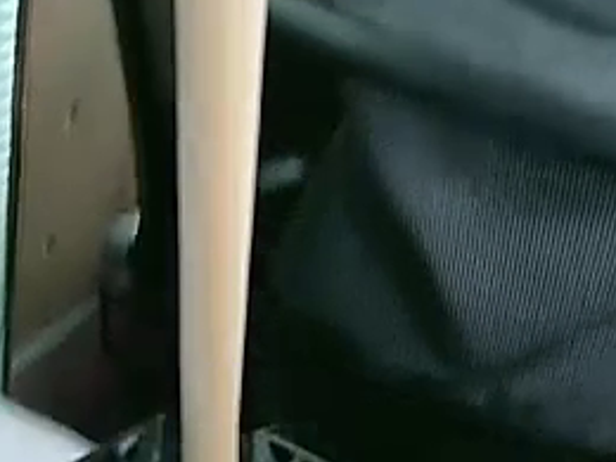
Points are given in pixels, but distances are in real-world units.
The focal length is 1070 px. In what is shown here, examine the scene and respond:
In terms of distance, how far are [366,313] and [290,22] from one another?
0.730 ft

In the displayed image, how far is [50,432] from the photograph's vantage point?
524mm

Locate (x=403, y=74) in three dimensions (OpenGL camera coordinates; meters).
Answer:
(0.052, 0.084, -0.584)

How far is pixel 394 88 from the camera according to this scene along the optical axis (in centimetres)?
59.3

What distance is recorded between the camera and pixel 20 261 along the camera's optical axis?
122.9cm

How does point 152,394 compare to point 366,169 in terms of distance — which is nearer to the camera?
point 366,169

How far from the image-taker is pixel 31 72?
44.92 inches

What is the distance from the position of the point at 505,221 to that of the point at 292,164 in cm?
16.9

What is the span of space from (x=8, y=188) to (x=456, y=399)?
0.64 metres

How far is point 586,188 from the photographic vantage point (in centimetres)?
60.4

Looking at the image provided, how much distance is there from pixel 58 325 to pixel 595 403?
2.701 feet

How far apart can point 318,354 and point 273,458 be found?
2.152 ft

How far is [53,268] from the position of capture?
1282 mm

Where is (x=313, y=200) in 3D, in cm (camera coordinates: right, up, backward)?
(0.4, 2.1, -74.0)

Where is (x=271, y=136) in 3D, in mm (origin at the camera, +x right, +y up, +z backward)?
(-25, 64, -723)

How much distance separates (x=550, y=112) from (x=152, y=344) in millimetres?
436

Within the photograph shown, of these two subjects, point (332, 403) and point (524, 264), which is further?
point (332, 403)

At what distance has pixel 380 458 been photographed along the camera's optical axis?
0.79 metres

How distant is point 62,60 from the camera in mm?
1176

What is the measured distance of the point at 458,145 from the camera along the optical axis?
637 mm
